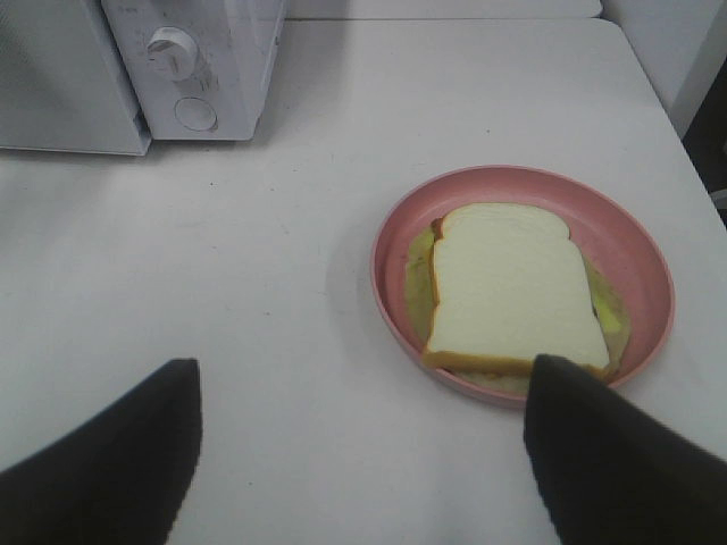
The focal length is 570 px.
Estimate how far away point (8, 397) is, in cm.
37.7
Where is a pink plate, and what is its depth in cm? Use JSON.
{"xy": [609, 237], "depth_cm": 43.6}
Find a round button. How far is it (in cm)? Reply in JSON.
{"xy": [195, 114], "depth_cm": 50.0}
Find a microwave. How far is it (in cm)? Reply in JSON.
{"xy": [105, 76], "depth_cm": 47.3}
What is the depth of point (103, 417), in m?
0.09
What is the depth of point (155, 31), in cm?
44.0
